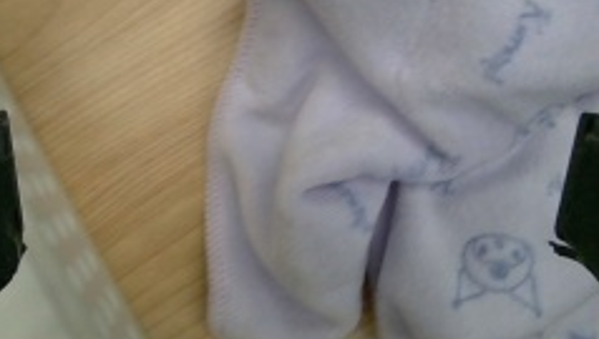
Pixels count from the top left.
Euclidean distance point (164, 156) to point (260, 109) (centimeters): 4.3
Euclidean distance point (371, 249) to point (456, 48) (centimeters): 7.5
Euclidean distance point (94, 219) to point (484, 292) (centimeters): 13.8
